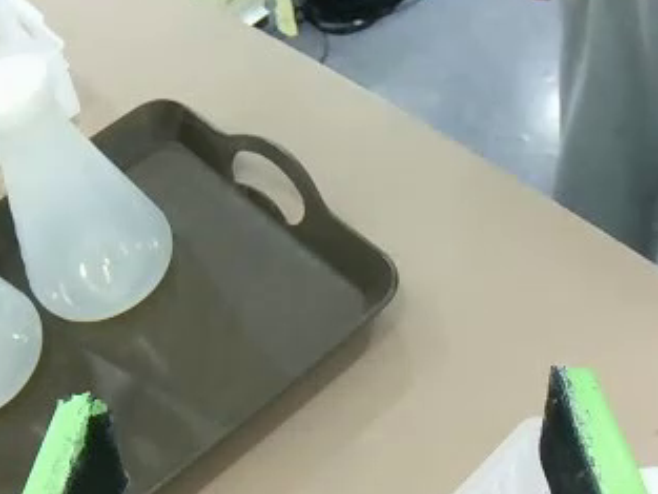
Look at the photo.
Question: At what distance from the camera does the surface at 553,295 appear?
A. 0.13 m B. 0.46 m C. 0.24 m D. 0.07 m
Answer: B. 0.46 m

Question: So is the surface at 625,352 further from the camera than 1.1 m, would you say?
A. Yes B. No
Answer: B. No

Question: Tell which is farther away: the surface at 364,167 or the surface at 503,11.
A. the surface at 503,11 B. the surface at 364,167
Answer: A. the surface at 503,11

